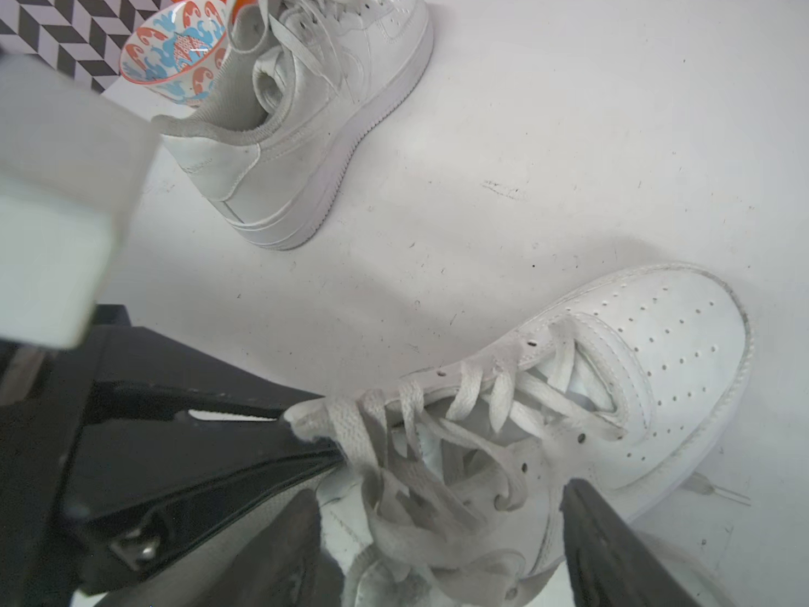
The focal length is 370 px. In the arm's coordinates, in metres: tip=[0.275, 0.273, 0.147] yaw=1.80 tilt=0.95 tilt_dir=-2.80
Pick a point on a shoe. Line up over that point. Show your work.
Shoe: pixel (323, 64)
Where the gripper would land: (455, 500)
Offset right in the image ≈ -0.074 m
Offset up in the image ≈ 0.244 m
Image right, in the arm's axes = (cos(yaw), sin(yaw)) = (cos(1.80), sin(1.80)) = (-0.227, 0.974)
Image up, in the arm's axes = (-sin(yaw), cos(yaw)) = (-0.974, -0.227)
Move = offset right × image right + offset up × image up = -0.074 × (-0.227, 0.974) + 0.244 × (-0.974, -0.227) = (-0.221, -0.127) m
Target = tip + move = (0.275, 0.273) + (-0.221, -0.127) = (0.054, 0.146) m
Distance to move = √((-0.221)² + (-0.127)²) = 0.255 m
Lined up to begin with (within 0.02 m)? 0.255 ≥ 0.02, so no
